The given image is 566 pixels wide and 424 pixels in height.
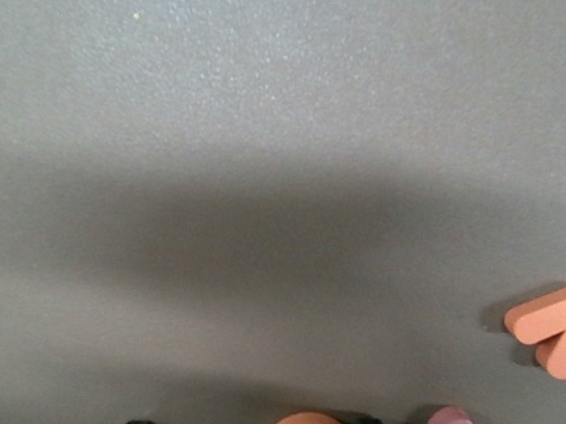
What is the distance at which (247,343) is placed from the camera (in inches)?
5.62

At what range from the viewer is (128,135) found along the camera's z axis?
0.133 m

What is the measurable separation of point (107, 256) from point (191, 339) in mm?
31

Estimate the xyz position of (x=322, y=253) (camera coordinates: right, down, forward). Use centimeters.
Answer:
(1.0, 1.1, 14.0)

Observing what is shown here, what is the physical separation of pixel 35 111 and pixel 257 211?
5.8cm

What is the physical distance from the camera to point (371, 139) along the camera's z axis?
136 millimetres

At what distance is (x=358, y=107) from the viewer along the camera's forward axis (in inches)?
5.29

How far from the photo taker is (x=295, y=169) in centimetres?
13.6

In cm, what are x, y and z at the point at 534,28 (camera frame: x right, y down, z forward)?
(6.1, -4.4, 13.3)

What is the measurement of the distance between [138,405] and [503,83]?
12.6 centimetres

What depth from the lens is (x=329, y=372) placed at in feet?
0.475

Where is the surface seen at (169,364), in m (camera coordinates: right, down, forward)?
(-0.030, 0.041, 0.143)

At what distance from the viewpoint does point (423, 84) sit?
0.440 feet

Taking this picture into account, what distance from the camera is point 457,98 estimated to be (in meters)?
0.135

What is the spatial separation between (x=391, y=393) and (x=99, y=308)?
8.1 cm

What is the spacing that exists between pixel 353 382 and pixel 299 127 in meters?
0.070

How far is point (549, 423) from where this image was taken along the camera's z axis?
0.150m

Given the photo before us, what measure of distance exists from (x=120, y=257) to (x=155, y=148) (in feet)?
0.096
